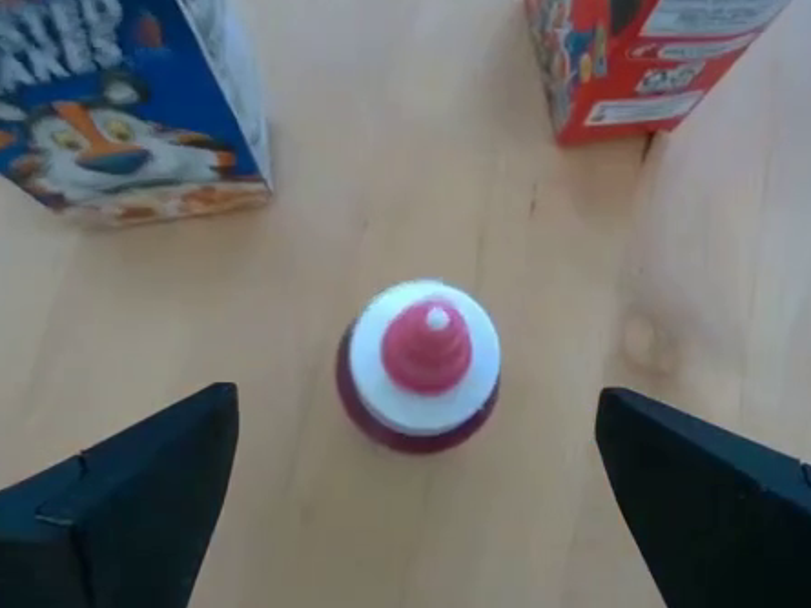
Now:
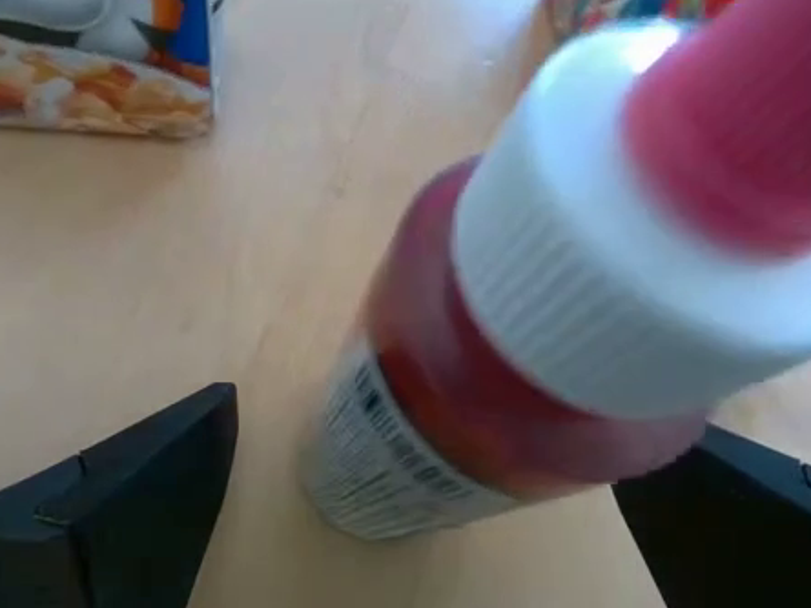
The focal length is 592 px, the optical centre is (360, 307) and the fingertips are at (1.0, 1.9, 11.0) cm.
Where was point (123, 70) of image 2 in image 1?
[207, 187]
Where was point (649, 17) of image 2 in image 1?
[580, 53]
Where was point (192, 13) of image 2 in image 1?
[241, 155]
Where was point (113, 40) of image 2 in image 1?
[199, 177]
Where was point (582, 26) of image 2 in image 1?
[546, 40]
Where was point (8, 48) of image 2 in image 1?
[140, 192]
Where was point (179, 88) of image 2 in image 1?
[244, 187]
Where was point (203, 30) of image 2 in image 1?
[249, 158]
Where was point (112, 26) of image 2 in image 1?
[197, 171]
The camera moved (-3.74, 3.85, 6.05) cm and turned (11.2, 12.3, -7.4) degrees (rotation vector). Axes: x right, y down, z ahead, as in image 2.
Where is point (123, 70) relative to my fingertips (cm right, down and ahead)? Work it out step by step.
Match in image 1: (207, 187)
Lens distortion: small
Without the rotation = (207, 187) rotated by (-11.2, -12.3, 7.4) degrees = (78, 271)
Shift in y = 271 − 70 = 201 px
Pixels from centre = 271 − 307 = -36 px
Depth = (focal length × move down − pixels from centre × move ahead) ÷ shift = (592 × 3.85 − (-36) × 6.05) ÷ 201 = (2279.2 − (-217.8)) ÷ 201 = 2497 ÷ 201 = 12.4 cm
Right of the camera = (x − centre x) × depth ÷ focal length = (123 − 360) × 12.4 ÷ 592 = -5.0 cm
Down from the camera = (y − centre y) × depth ÷ focal length = (70 − 307) × 12.4 ÷ 592 = -5.0 cm
From the fingertips = (right, down, depth) − fingertips = (-5.0, -5.0, 12.4) − (1.0, 1.9, 11.0) = (-6.0, -6.9, 1.4) cm
Would closing now pinch that exact spot? no
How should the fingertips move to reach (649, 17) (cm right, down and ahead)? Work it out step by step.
Match in image 1: (580, 53)
Lens distortion: small
Without the rotation = (580, 53) rotated by (-11.2, -12.3, 7.4) degrees = (456, 210)
Shift in x = 456 − 649 = -193 px
Pixels from centre = 456 − 360 = 96 px
Depth = (focal length × move right − pixels from centre × move ahead) ÷ shift = (592 × (-3.74) − 96 × 6.05) ÷ (-193) = (-2214.08 − 580.8) ÷ (-193) = -2794.88 ÷ (-193) = 14.5 cm
Right of the camera ≈ 7.2 cm
Down from the camera ≈ -7.2 cm
From the fingertips = (right, down, depth) − fingertips = (7.2, -7.2, 14.5) − (1.0, 1.9, 11.0) = (6.2, -9.1, 3.5) cm
Would closing now pinch that exact spot? no
